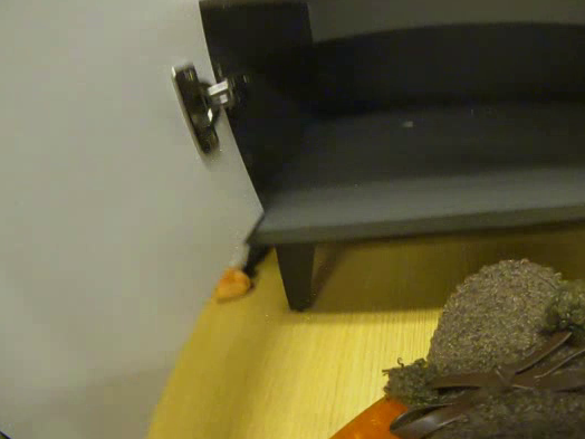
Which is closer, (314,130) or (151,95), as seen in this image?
(151,95)

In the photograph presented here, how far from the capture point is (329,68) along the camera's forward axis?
1.390 feet

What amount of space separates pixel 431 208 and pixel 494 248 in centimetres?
14.3

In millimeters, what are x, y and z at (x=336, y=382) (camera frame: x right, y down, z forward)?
(23, 138, 245)

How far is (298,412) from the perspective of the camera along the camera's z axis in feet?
0.768

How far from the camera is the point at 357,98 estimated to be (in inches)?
17.26

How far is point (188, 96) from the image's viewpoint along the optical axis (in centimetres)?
18.2

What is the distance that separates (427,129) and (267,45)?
0.603 feet

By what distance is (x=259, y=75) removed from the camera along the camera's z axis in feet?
0.956

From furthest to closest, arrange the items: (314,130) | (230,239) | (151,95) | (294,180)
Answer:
1. (314,130)
2. (294,180)
3. (230,239)
4. (151,95)

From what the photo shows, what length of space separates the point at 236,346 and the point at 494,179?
0.894ft

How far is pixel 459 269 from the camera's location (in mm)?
288

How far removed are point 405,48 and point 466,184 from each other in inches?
10.74

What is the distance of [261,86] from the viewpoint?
29.5 centimetres

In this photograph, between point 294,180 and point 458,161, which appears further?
point 294,180

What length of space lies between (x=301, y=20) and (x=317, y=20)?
28 millimetres

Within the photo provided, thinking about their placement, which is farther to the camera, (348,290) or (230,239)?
(348,290)

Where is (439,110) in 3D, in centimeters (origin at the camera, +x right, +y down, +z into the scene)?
(16.1, -14.7, 37.1)

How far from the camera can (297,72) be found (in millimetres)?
376

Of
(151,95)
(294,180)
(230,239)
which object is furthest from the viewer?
(294,180)

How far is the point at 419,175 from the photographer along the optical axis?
0.787 ft

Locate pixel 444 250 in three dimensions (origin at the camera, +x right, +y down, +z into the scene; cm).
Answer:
(14.4, 3.5, 31.6)

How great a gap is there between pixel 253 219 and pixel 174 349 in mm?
112
